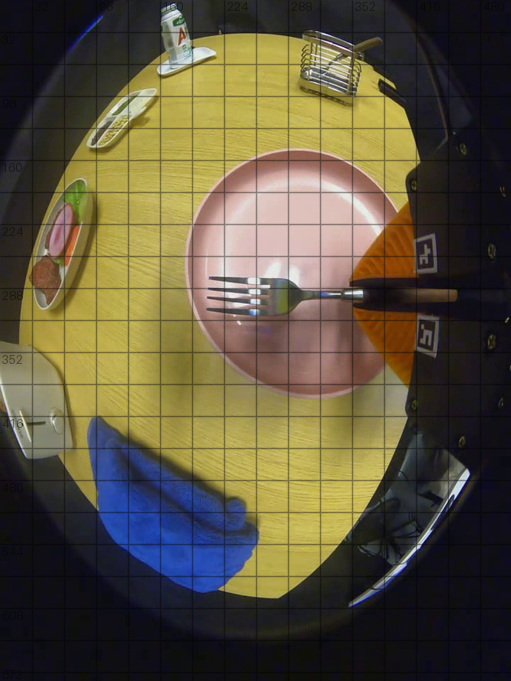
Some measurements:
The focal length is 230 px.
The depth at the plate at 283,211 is 183 millimetres.
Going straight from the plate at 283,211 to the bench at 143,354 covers 206 millimetres.
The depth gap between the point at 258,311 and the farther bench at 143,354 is 58 millimetres.
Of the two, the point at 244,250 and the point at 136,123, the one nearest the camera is the point at 244,250.
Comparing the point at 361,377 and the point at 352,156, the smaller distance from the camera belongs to the point at 361,377.
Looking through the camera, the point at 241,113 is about 198 millimetres away.
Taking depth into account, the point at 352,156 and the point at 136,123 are 416 millimetres apart.
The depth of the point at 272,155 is 160 millimetres.
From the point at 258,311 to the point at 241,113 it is 283 millimetres.
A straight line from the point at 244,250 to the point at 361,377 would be 151 millimetres long.
